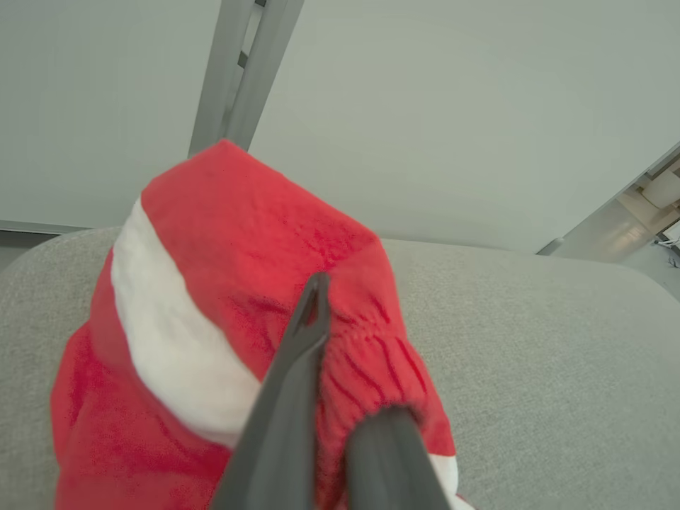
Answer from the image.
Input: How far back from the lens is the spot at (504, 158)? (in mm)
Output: Roughly 689 millimeters from the viewpoint.
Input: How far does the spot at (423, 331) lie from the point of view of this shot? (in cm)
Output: Roughly 25.9 centimeters.
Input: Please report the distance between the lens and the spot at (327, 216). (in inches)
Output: Roughly 4.6 inches from the viewpoint.
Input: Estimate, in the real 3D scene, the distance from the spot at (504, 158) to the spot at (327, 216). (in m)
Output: My estimate is 0.678 meters.
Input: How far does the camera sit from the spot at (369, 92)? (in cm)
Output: 48.9 centimeters from the camera.
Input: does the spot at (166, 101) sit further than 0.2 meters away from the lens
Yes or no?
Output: yes
